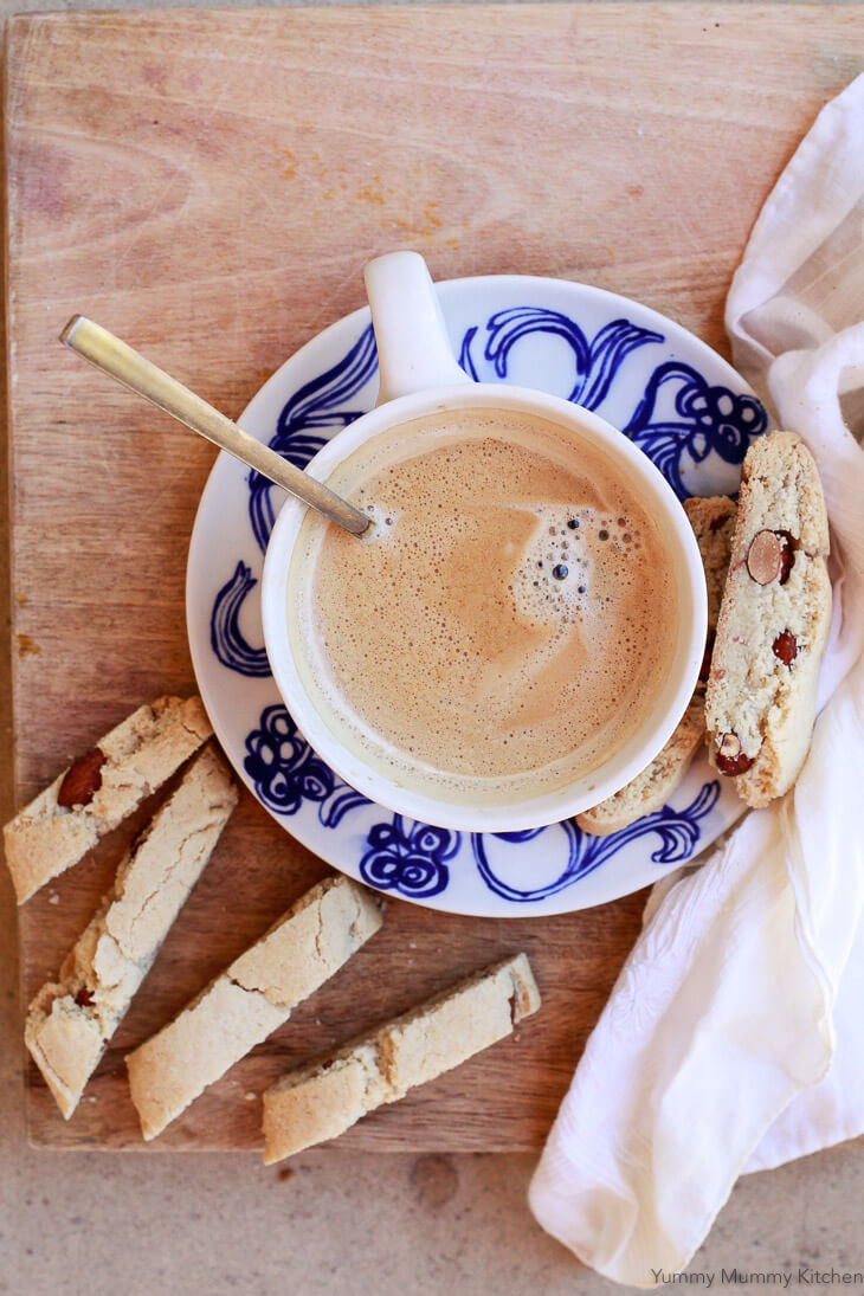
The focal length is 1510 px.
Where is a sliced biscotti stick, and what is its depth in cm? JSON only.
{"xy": [128, 930], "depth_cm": 38.7}
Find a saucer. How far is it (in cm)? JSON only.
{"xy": [337, 394], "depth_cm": 36.8}
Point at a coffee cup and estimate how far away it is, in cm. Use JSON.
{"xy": [585, 438], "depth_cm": 33.9}
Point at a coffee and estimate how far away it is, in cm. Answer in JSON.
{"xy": [482, 608], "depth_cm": 36.1}
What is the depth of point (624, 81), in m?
0.385
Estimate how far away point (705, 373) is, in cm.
36.4
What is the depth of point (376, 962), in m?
0.403
